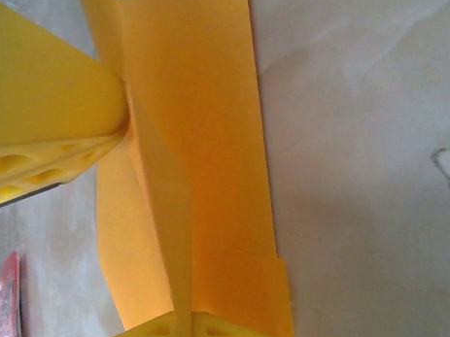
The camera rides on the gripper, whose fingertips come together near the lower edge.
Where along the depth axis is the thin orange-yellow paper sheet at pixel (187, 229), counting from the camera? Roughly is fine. Looks like 104 millimetres.
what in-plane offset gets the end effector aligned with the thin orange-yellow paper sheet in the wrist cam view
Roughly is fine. Move the gripper 0 millimetres left and 17 millimetres up.
